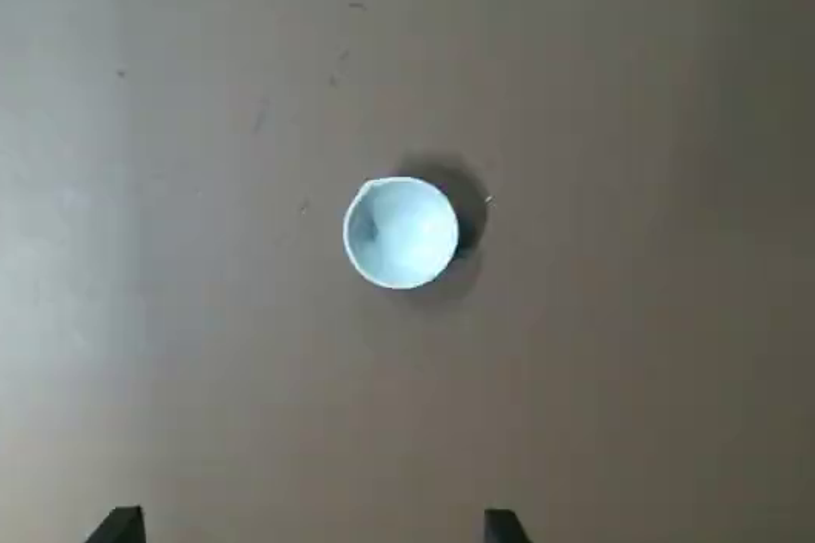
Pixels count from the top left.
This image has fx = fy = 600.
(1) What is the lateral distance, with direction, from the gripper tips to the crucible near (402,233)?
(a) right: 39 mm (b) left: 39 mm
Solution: (a) right: 39 mm
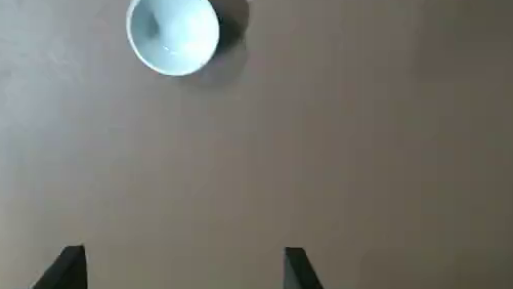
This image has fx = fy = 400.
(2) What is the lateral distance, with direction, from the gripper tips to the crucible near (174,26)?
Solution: Left: 18 mm
